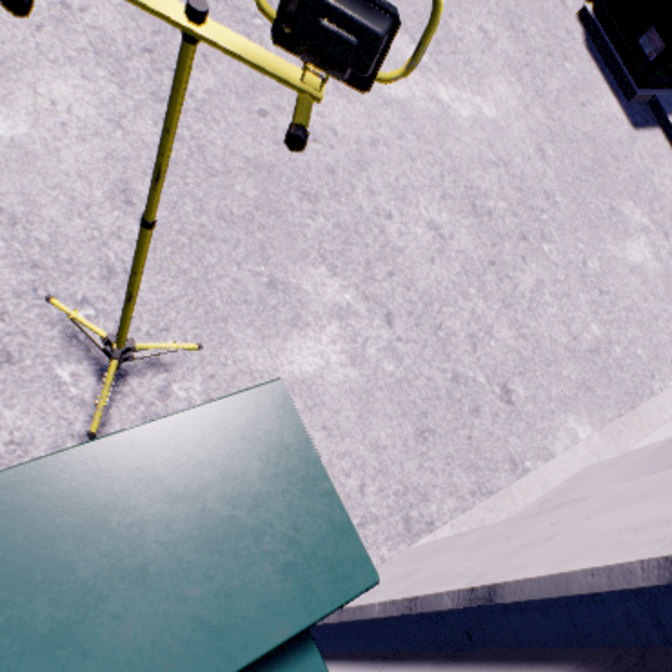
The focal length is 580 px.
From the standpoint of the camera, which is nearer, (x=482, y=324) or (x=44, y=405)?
(x=44, y=405)

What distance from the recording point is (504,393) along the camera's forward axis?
4938 millimetres

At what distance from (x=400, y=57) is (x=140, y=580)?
5.98 meters

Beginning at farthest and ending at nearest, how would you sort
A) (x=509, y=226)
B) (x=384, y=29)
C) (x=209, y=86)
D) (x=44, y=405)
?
(x=509, y=226), (x=209, y=86), (x=44, y=405), (x=384, y=29)

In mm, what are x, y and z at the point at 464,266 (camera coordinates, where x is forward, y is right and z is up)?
(5435, 1206, 613)

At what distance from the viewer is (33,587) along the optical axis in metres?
1.67

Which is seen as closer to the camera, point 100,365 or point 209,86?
point 100,365

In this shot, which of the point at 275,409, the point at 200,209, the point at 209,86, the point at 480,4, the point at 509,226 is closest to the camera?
the point at 275,409

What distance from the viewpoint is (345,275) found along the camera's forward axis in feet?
15.7

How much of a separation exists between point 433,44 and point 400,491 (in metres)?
5.06

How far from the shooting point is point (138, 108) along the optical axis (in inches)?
185

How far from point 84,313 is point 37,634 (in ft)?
8.08

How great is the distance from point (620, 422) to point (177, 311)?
13.5ft

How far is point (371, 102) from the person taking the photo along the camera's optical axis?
19.3 ft

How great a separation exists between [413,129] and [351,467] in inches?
140

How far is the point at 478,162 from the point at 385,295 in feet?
7.35

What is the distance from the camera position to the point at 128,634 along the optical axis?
170 cm

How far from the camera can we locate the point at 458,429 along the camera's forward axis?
179 inches

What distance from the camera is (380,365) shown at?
14.8 ft

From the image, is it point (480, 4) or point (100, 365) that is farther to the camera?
point (480, 4)

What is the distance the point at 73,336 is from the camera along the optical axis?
369cm

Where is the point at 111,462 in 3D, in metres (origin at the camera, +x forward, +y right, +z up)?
(1.92, -0.72, -0.42)

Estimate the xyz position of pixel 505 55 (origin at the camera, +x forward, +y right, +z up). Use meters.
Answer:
(7.38, 2.08, 3.29)
